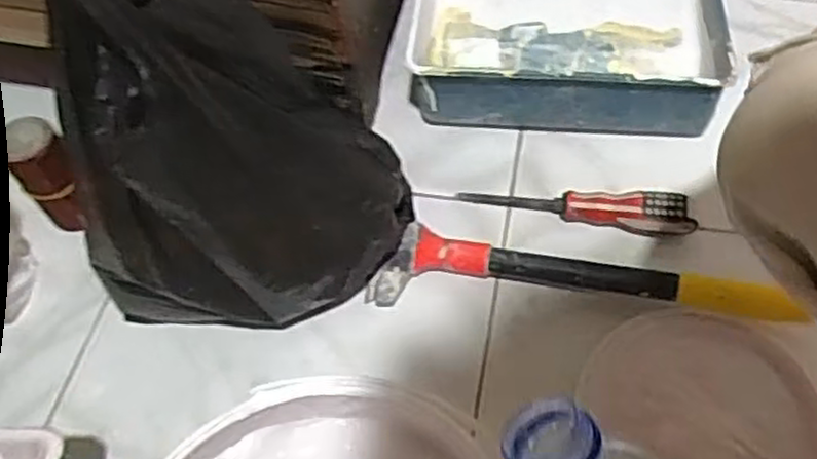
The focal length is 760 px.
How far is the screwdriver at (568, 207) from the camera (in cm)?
64.0
